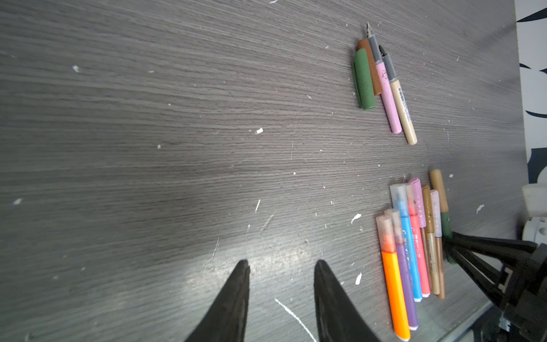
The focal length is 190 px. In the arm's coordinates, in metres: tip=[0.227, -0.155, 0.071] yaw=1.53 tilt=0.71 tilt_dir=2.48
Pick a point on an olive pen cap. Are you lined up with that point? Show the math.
Olive pen cap: at (361, 70)
Where the gripper would land if it went straight down: (242, 239)
Gap right in the image ≈ 0.122 m
Gap up in the image ≈ 0.151 m
Image right, in the arm's axes = (cos(yaw), sin(yaw)) = (cos(1.53), sin(1.53)) = (0.041, 0.999)
Image up, in the arm's axes = (-sin(yaw), cos(yaw)) = (-0.999, 0.041)
Move = gap right × image right + gap up × image up = 0.122 × (0.041, 0.999) + 0.151 × (-0.999, 0.041) = (-0.146, 0.128) m
Target = tip + move = (0.227, -0.155) + (-0.146, 0.128) = (0.081, -0.027) m
Distance to move = √((-0.146)² + 0.128²) = 0.194 m
Lined up (within 0.02 m)? 0.194 ≥ 0.02, so no
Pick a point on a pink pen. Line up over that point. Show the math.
Pink pen: at (386, 95)
Where the gripper would land if it went straight down: (242, 239)
Gap right in the image ≈ 0.170 m
Gap up in the image ≈ 0.137 m
Image right, in the arm's axes = (cos(yaw), sin(yaw)) = (cos(1.53), sin(1.53)) = (0.041, 0.999)
Image up, in the arm's axes = (-sin(yaw), cos(yaw)) = (-0.999, 0.041)
Move = gap right × image right + gap up × image up = 0.170 × (0.041, 0.999) + 0.137 × (-0.999, 0.041) = (-0.130, 0.175) m
Target = tip + move = (0.227, -0.155) + (-0.130, 0.175) = (0.097, 0.020) m
Distance to move = √((-0.130)² + 0.175²) = 0.218 m
Already lined up (within 0.02 m)? 0.218 ≥ 0.02, so no
